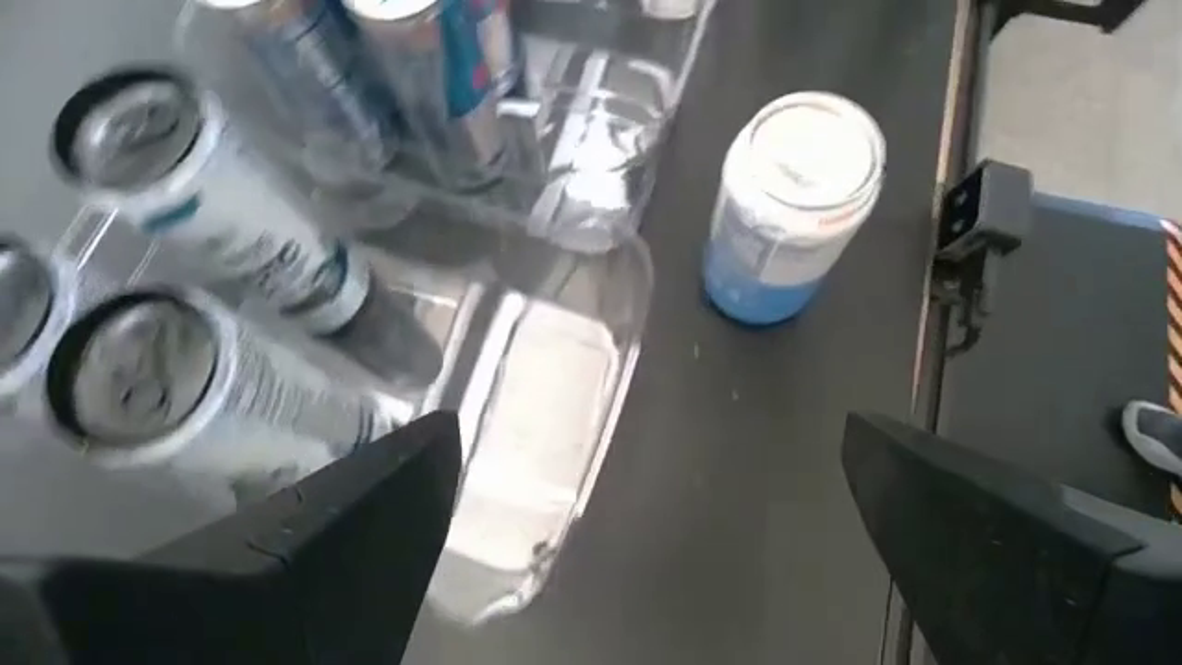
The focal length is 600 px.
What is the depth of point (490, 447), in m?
0.337
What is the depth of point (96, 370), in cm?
18.6
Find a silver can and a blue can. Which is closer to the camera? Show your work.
Silver can: at (178, 396), depth ≈ 18.6 cm
Blue can: at (420, 30), depth ≈ 26.4 cm
Compare the depths: 18.6 < 26.4
Closer to the camera: silver can
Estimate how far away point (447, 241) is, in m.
0.376
